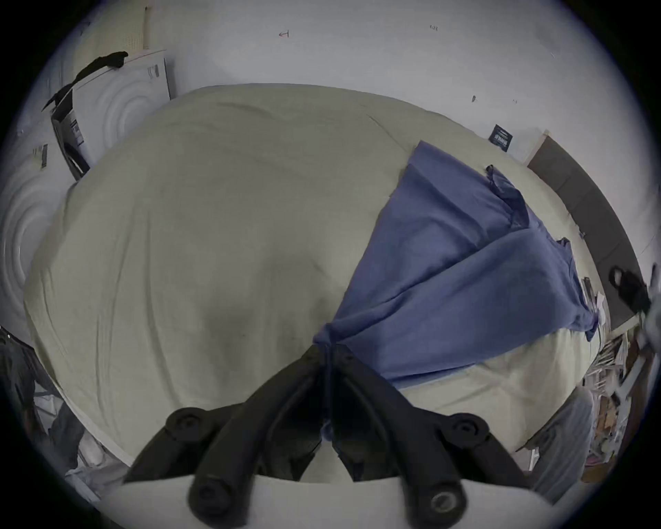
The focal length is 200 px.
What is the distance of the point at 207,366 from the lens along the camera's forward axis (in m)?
0.102

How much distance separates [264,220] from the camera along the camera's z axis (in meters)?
0.165

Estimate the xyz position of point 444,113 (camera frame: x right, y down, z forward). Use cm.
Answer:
(58.8, -78.6, 69.2)

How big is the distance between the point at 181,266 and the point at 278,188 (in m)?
0.121

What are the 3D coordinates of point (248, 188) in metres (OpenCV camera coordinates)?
(-0.087, -0.081, 0.183)

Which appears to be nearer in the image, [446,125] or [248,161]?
[248,161]

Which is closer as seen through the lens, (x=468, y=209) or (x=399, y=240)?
(x=399, y=240)

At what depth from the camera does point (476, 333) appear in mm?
137

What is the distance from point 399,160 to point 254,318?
11.03 inches

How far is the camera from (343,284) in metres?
0.145

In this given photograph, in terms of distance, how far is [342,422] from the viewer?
76 mm

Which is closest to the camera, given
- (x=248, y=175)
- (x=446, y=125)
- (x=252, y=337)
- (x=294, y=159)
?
(x=252, y=337)

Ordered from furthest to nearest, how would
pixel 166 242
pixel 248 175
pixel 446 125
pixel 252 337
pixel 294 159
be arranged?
pixel 446 125, pixel 294 159, pixel 248 175, pixel 166 242, pixel 252 337

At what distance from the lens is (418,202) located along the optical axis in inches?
8.00

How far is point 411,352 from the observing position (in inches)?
4.91

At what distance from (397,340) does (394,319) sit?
16mm

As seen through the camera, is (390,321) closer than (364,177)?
Yes

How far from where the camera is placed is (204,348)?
0.108 metres

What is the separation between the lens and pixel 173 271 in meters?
0.130

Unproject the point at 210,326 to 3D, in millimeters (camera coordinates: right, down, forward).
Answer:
(-85, 43, 116)

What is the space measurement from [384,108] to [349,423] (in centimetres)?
68.6

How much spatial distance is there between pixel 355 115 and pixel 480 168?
322 millimetres

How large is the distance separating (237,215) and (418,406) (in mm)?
217
